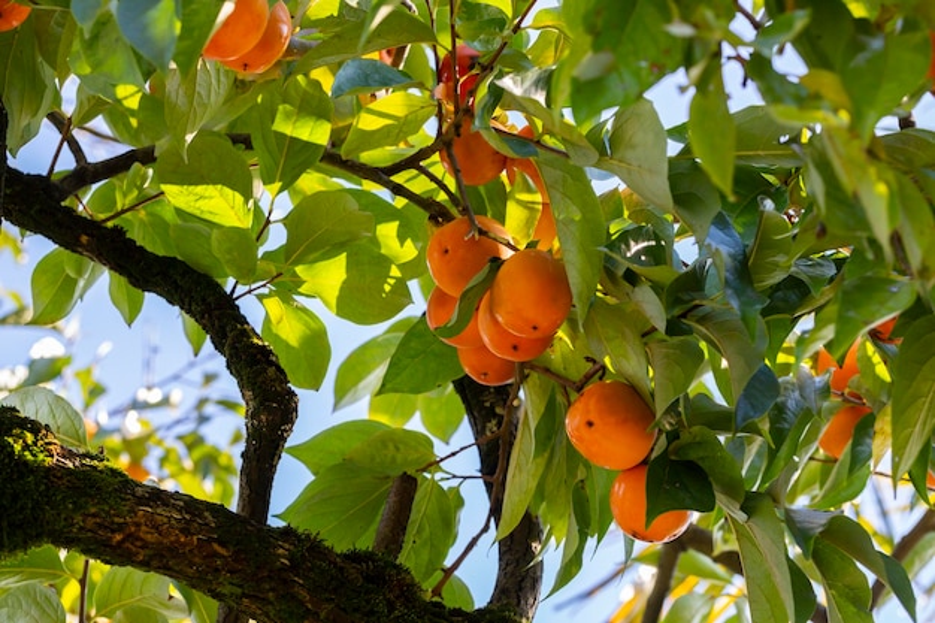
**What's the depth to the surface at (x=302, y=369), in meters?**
Roughly 1.75 m

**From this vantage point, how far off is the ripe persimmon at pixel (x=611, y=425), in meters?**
Roughly 1.33 m

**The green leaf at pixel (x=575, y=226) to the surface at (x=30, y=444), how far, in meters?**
Roughly 0.44 m

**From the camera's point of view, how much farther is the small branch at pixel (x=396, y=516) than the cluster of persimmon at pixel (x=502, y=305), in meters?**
Roughly 0.25 m

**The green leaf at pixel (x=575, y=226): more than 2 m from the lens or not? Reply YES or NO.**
NO

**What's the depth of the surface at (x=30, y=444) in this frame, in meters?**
Roughly 1.31 m

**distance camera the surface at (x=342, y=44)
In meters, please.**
Roughly 1.36 m

